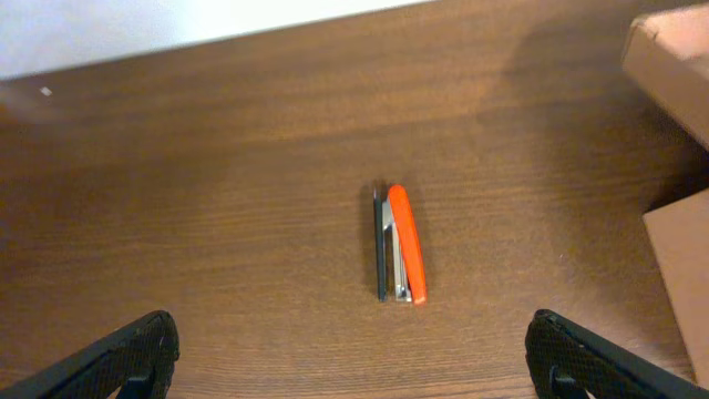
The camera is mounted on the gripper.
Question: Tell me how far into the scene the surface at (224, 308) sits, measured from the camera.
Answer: 34.3 centimetres.

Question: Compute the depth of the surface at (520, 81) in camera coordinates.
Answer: 35.8 centimetres.

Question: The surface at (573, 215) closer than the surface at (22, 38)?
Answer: Yes.

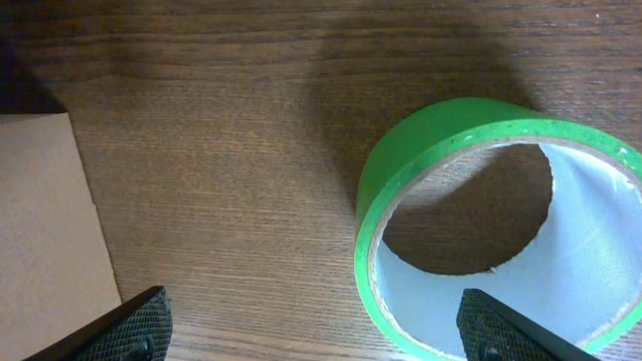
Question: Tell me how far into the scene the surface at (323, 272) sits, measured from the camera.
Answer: 16.6 centimetres.

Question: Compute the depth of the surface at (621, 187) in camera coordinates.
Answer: 9.4 centimetres.

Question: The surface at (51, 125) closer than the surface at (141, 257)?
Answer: Yes.

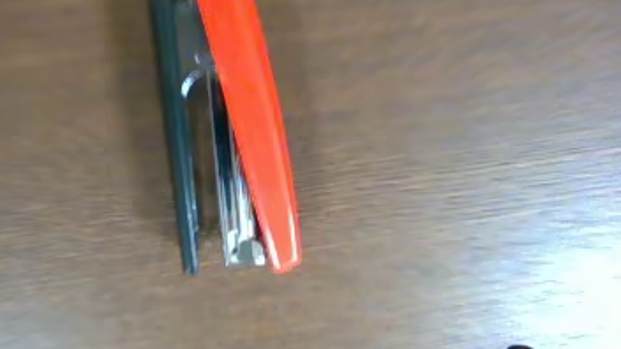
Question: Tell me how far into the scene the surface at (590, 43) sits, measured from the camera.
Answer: 21.0 centimetres.

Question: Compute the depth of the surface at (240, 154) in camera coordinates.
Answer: 17.7 centimetres.

